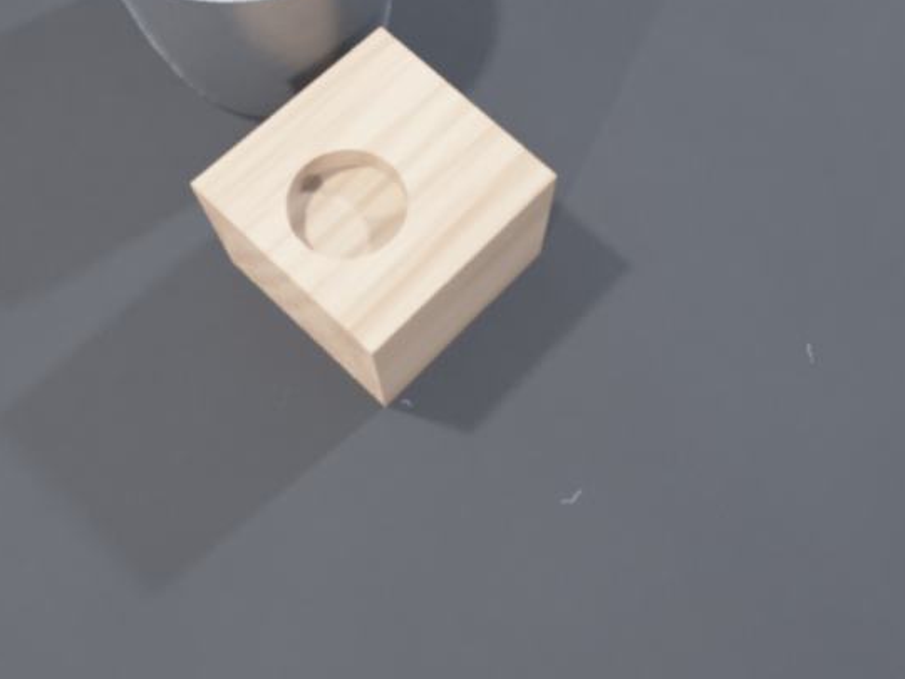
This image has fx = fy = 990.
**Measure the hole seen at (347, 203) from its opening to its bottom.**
0.010 m.

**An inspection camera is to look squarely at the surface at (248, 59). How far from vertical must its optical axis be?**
87°.

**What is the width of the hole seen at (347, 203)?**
0.036 m.

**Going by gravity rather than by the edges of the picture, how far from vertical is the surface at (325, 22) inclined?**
1°.

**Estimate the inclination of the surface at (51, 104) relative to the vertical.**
90°.

